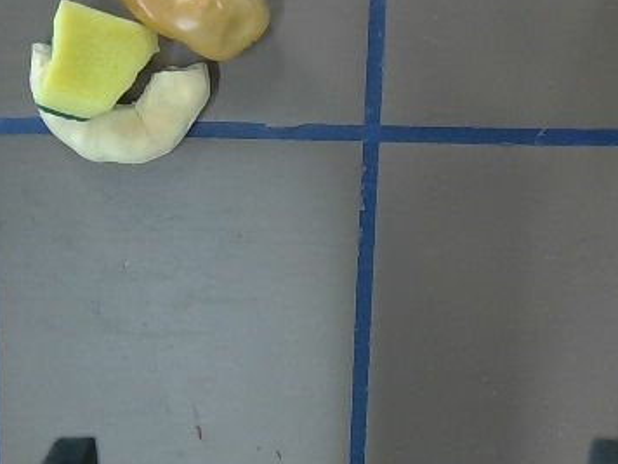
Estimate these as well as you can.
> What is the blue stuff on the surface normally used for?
It looks like tape, which is normally used for sticking things down or marking off areas.
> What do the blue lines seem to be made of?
Strips of tape
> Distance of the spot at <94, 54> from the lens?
426 mm.
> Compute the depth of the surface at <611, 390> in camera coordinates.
494 mm.
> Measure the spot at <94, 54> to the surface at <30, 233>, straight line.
128 mm.
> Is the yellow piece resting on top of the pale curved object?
Yes, it is.
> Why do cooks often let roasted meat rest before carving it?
Resting helps the meat hold on to its juices when it is cut.
